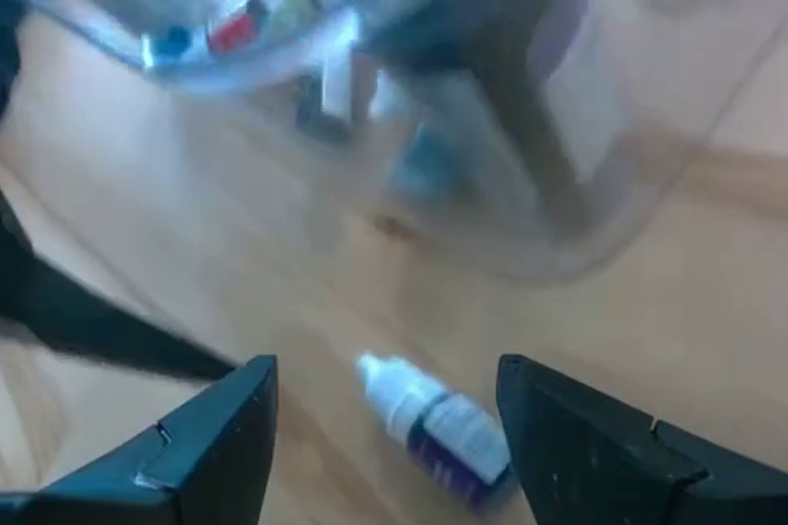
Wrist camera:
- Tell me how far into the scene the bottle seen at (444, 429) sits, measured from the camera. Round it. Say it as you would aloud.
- Twelve centimetres.
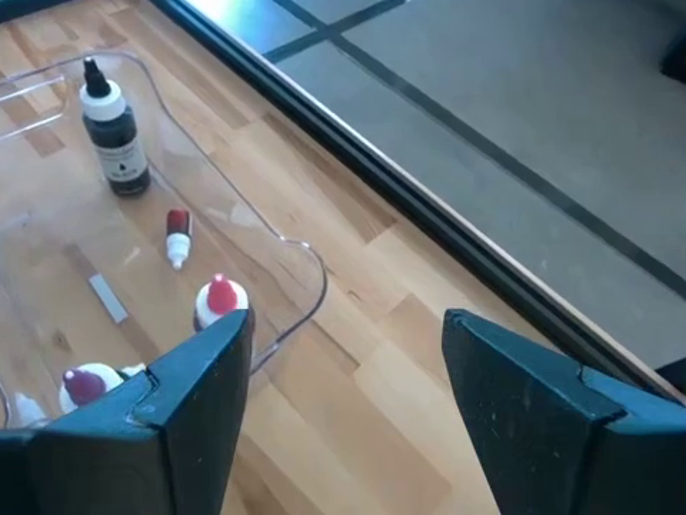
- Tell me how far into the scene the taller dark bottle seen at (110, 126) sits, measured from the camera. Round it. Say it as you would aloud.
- Thirty-three centimetres.
